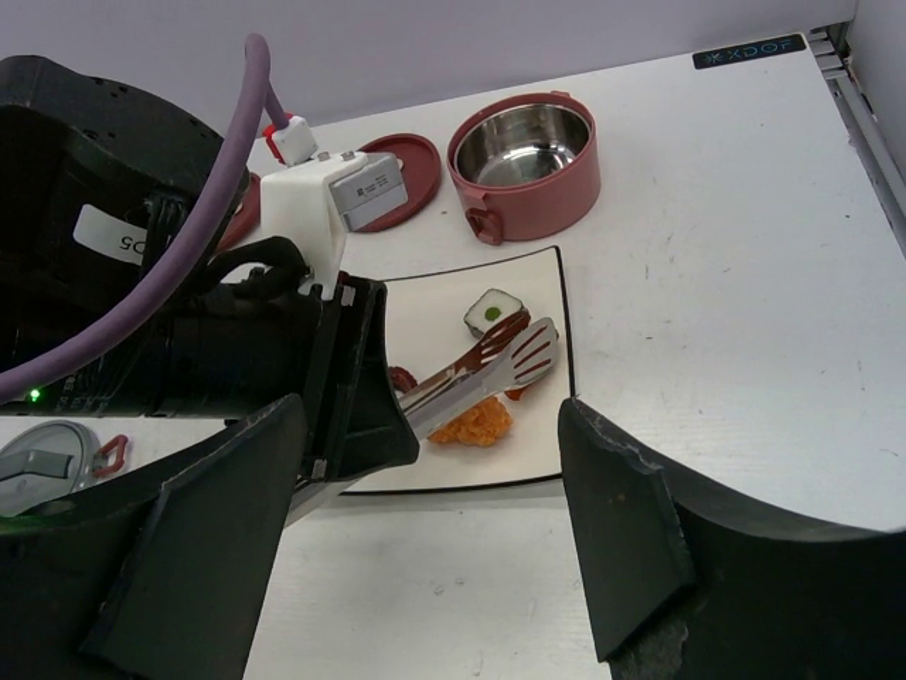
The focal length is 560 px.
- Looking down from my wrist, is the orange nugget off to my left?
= No
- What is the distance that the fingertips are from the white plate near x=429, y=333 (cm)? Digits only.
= 35.1
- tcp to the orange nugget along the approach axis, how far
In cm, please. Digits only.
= 12.9
